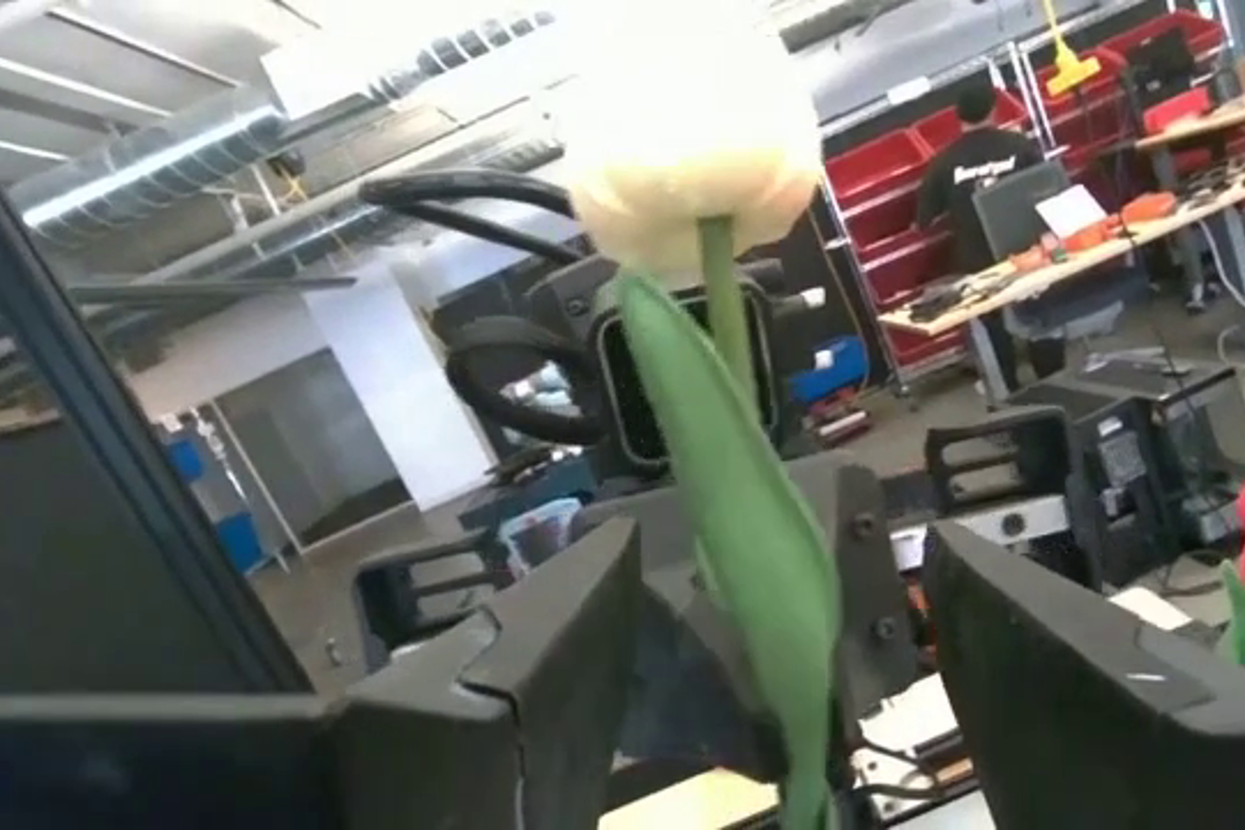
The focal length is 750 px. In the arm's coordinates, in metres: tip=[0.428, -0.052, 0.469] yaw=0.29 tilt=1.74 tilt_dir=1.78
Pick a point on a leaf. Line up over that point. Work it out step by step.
Leaf: at (738, 531)
Spot straight below the gripper: (789, 546)
Error right in the image ≈ -0.005 m
Error up in the image ≈ -0.009 m, after correcting for the viewing angle (in raw pixels, the point is above the landing spot)
Image right, in the arm's axes = (cos(yaw), sin(yaw)) = (cos(0.29), sin(0.29)) = (0.958, 0.286)
Image up, in the arm's axes = (-sin(yaw), cos(yaw)) = (-0.286, 0.958)
Move = error right × image right + error up × image up = -0.005 × (0.958, 0.286) + (-0.009) × (-0.286, 0.958) = (-0.002, -0.010) m
New position = tip + move = (0.428, -0.052) + (-0.002, -0.010) = (0.426, -0.062) m
Distance to move = √((-0.002)² + (-0.010)²) = 0.010 m
Lined up before the move (within 0.02 m)? 0.010 < 0.02, so yes
